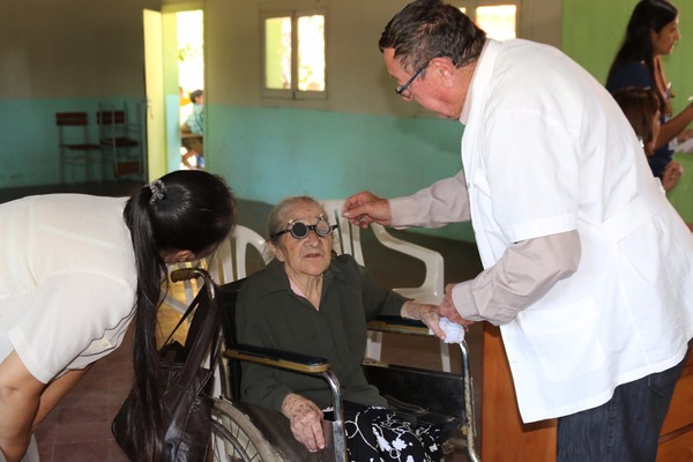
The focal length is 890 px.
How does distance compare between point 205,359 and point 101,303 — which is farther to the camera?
point 205,359

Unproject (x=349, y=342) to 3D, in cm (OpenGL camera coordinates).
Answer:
(1, -32, -256)

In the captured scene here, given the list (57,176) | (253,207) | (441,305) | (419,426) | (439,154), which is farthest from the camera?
(57,176)

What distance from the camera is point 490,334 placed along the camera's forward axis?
268cm

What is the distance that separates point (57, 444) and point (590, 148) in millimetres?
2525

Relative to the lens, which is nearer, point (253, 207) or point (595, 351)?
point (595, 351)

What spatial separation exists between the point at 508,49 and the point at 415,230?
20.4ft

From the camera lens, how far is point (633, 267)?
5.74 feet

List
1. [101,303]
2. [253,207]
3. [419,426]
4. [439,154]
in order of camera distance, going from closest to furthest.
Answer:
[101,303], [419,426], [439,154], [253,207]

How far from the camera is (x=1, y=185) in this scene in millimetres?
10625

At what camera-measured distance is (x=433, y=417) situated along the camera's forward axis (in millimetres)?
2516

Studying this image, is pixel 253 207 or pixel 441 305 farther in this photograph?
pixel 253 207

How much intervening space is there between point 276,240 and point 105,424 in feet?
4.88

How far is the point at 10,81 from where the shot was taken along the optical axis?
10664mm

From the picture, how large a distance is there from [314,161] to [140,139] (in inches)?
131

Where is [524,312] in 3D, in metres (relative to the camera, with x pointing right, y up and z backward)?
(0.36, -0.16, -1.80)

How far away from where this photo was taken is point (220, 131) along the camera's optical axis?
33.2ft

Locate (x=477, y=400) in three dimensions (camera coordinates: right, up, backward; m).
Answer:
(0.55, -0.71, -3.75)

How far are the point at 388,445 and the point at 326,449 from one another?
18cm

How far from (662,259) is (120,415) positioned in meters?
1.31

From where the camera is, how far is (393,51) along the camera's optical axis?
178 centimetres

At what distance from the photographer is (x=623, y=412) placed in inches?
71.8

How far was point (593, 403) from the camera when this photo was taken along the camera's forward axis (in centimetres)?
177
